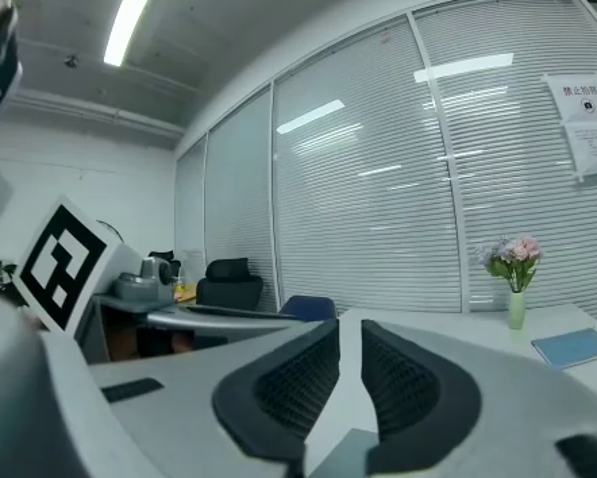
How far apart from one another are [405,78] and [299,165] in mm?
779

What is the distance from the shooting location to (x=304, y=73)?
1.20m

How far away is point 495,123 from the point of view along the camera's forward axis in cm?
49.6

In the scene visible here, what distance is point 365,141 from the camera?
91.4 centimetres

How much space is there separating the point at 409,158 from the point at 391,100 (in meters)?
0.34

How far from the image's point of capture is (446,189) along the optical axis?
67.2cm

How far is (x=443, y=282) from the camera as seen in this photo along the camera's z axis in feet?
2.30

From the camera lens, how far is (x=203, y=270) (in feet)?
7.24

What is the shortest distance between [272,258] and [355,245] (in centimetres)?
62.0

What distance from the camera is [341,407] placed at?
0.36 m

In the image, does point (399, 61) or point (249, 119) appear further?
point (249, 119)

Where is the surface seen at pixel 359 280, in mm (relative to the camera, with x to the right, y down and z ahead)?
(297, 209, 970)

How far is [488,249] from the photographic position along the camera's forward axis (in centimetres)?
45.8

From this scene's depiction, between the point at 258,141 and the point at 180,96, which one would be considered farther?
the point at 180,96

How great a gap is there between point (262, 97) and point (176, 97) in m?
2.53

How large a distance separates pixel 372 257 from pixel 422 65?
1.01 m

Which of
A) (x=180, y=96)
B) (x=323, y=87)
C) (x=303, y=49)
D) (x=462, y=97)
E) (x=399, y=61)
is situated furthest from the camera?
(x=180, y=96)

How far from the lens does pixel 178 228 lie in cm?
278.6

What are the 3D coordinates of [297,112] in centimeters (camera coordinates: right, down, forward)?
(-3.7, -83.5, 122.8)

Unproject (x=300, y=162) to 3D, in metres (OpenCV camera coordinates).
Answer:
(0.001, -0.466, 1.210)

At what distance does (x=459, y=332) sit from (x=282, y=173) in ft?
4.17

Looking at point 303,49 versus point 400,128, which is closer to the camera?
point 400,128

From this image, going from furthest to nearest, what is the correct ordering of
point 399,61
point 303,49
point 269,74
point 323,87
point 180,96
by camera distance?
point 180,96 → point 269,74 → point 303,49 → point 323,87 → point 399,61
